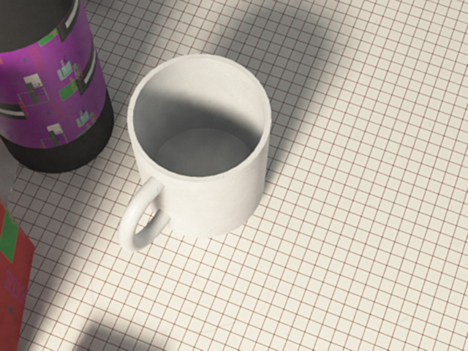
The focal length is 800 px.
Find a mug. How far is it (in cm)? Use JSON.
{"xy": [196, 140], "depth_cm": 53.7}
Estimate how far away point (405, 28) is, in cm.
57.7
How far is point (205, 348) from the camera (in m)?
0.488
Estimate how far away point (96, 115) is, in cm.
49.6
